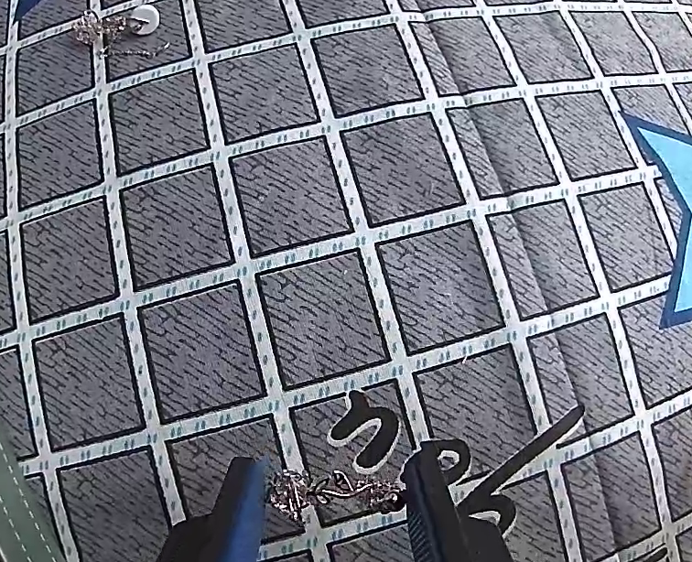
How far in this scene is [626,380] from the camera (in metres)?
0.182

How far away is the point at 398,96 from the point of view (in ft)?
0.669

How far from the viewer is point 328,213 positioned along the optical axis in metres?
0.190

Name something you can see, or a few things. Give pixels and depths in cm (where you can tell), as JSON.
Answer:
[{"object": "white grid", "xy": [347, 189], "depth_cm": 19.3}, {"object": "tangled silver chain ornament", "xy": [330, 491]}]

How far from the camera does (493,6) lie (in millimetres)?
224

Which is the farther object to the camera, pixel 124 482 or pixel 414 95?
pixel 414 95

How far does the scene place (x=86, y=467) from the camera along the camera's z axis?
161mm

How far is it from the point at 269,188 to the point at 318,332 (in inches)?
2.07

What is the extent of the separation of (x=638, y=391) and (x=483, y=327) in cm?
6.4

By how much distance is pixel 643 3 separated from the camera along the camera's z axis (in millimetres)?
236

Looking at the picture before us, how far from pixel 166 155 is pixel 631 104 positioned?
0.624ft

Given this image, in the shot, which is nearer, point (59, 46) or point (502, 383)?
point (502, 383)

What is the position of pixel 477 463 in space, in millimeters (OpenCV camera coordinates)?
(42, 58, 171)

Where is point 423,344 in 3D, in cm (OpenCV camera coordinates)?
(2.5, 2.0, 18.0)

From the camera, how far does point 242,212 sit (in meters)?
0.188

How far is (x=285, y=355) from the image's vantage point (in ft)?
0.578

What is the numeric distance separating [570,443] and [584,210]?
0.281 ft

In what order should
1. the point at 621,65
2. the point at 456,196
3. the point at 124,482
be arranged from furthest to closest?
1. the point at 621,65
2. the point at 456,196
3. the point at 124,482
